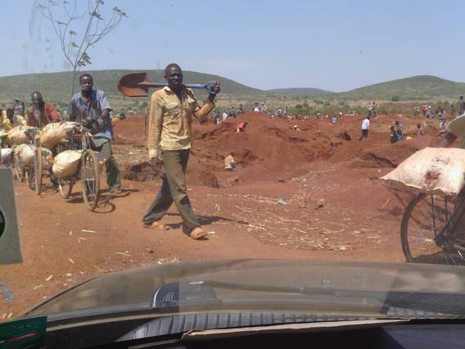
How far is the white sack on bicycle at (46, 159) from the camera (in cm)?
940.6
